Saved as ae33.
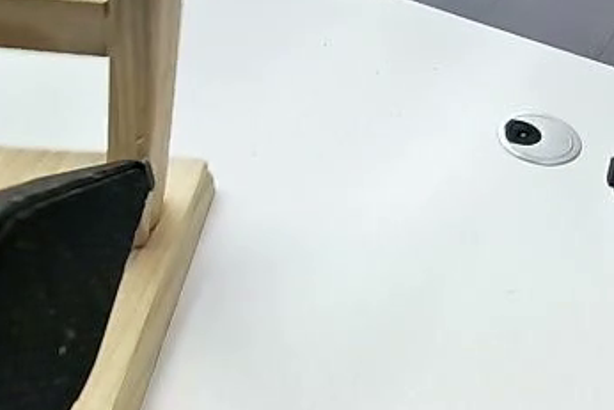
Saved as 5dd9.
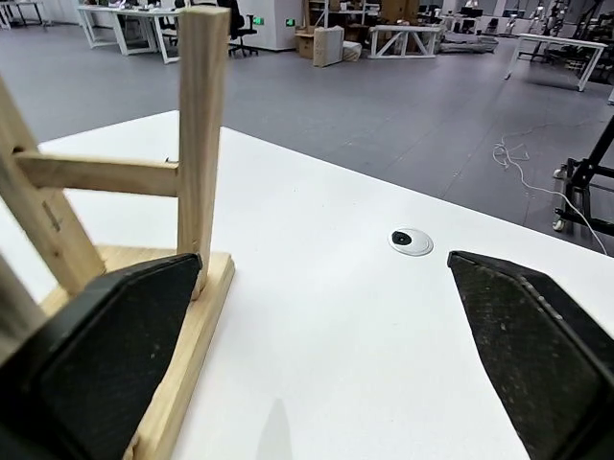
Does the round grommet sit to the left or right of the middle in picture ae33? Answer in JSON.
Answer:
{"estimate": "right"}
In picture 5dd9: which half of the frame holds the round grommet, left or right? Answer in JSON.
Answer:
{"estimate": "right"}
